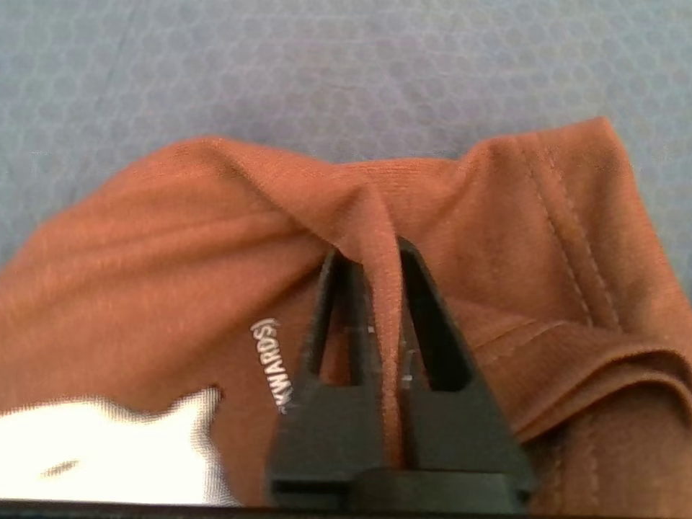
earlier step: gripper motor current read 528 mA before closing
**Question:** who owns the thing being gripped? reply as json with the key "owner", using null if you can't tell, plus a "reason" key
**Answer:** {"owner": null, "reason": "the photo doesn't show who it belongs to"}

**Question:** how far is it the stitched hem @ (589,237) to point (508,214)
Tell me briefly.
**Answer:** Roughly 23 mm in a straight line.

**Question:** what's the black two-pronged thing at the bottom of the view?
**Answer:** it's the gripper, with its two black fingers.

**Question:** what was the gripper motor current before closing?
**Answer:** 528 mA

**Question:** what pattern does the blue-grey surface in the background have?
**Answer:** a honeycomb-like pattern

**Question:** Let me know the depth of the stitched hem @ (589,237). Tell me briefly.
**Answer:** It's 130 mm away.

